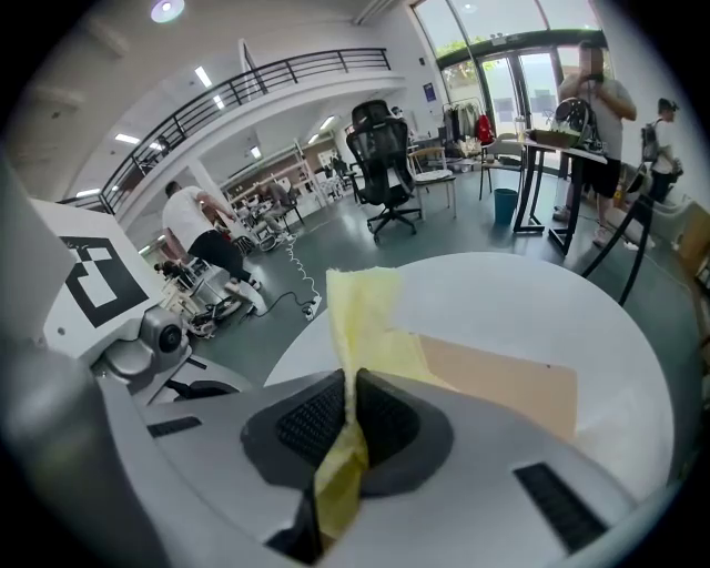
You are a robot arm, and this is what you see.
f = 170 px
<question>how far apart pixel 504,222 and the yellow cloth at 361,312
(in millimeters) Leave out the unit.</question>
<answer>1872</answer>
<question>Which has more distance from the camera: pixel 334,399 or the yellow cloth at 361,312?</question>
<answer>yellow cloth at 361,312</answer>
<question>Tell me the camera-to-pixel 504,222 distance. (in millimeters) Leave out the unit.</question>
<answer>1193</answer>
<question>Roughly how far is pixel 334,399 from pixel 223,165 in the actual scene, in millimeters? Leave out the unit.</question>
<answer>6048</answer>
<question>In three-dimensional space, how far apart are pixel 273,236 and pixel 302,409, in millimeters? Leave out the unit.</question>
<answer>3283</answer>
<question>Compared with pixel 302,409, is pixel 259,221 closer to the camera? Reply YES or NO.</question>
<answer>NO</answer>
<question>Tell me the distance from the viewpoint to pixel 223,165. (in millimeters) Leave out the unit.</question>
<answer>3374</answer>
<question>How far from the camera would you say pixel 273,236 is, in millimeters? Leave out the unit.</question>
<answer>2833</answer>
